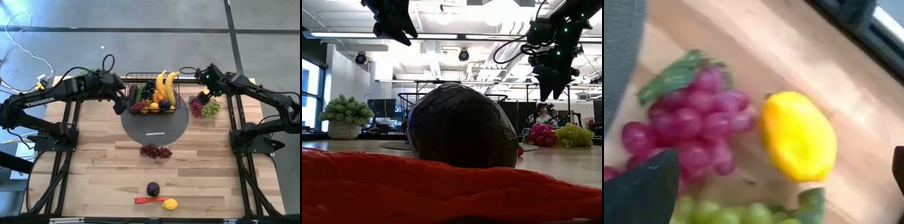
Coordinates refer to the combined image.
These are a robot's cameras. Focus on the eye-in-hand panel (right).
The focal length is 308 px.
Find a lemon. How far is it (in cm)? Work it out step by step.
Location: (801, 134)
Edge pixels: (799, 93), (799, 181)
Span in the image = 181 - 93 = 88 px
Actual span ≈ 6.2 cm
Distance from the camera = focal length · actual span / span in the image = 308 · 6.2 / 88 = 21.7 cm
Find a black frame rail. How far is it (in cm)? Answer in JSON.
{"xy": [886, 44], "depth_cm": 25.7}
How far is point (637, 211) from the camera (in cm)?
7.5
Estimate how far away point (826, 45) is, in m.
0.263
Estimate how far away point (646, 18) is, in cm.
23.4
